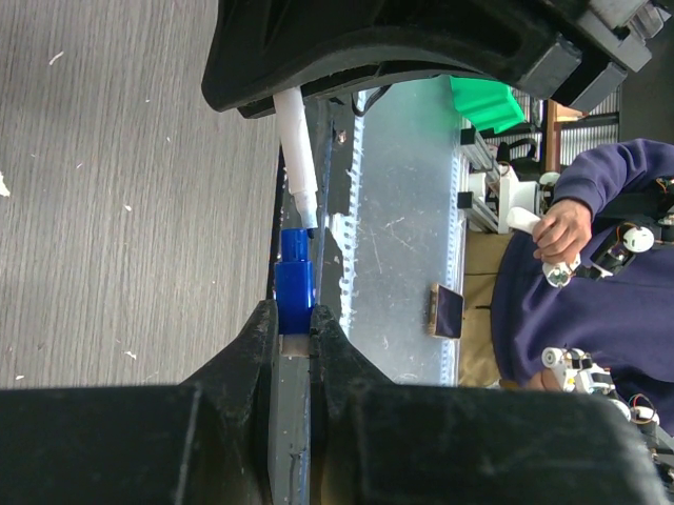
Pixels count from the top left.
- distance camera the surface at x=479, y=197
Give it in centimetres. Answer in a sentence.
- It's about 95.0cm away.
- distance camera the surface at x=668, y=332
Give it in centimetres. Answer in a sentence.
- It's about 90.7cm away.
- distance camera the surface at x=36, y=78
Give it in centimetres. Answer in a sentence.
- It's about 18.9cm away.
- distance camera the surface at x=271, y=337
Give it in centimetres. Answer in a sentence.
- It's about 10.8cm away.
- distance camera the surface at x=441, y=197
Give it in centimetres. Answer in a sentence.
- It's about 73.3cm away.
- distance camera the surface at x=474, y=227
Give it in centimetres. Answer in a sentence.
- It's about 100.1cm away.
- i need the depth for the surface at x=538, y=271
Give it in centimetres. Tell me briefly.
- Around 96.1cm.
- How far off is the surface at x=668, y=332 from the surface at x=538, y=271 in centimetres? Answer in a sentence.
- They're about 24.8cm apart.
